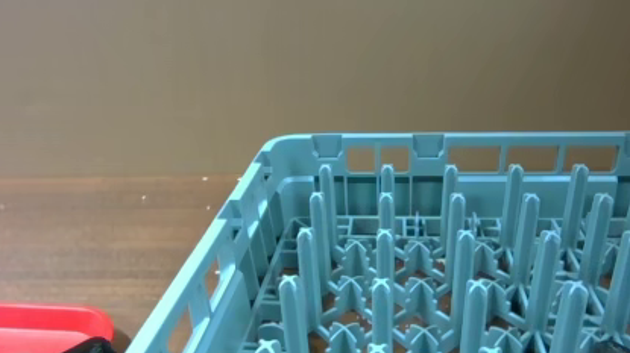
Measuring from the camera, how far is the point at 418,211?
0.476 m

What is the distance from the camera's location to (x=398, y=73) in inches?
22.71

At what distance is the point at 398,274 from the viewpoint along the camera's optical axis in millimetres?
404

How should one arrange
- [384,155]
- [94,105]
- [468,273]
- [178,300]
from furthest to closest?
[94,105]
[384,155]
[468,273]
[178,300]

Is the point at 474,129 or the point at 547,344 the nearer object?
the point at 547,344

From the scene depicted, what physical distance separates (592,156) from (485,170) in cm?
10.6

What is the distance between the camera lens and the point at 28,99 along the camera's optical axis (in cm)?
65.9

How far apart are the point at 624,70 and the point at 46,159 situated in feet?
2.431

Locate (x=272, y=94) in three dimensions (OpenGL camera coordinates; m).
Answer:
(-0.050, 0.100, -0.610)

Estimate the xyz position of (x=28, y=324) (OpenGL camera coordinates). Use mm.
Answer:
(-224, -117, -399)

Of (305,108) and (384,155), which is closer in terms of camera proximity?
(384,155)

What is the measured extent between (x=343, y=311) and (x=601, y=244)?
207mm

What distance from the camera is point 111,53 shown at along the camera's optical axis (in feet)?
2.027

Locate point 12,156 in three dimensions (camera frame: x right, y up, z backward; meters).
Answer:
(-0.409, 0.026, -0.699)

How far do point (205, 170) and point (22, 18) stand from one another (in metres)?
0.279

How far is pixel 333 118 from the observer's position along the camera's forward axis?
0.612m

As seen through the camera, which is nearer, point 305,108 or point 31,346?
point 31,346

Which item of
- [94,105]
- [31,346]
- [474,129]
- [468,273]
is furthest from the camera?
[94,105]

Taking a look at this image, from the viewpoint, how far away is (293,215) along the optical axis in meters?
0.476

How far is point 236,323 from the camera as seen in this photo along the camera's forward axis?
13.15 inches

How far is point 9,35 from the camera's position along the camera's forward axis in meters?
0.627

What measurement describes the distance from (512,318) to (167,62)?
1.579ft

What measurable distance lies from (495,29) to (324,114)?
0.222 m
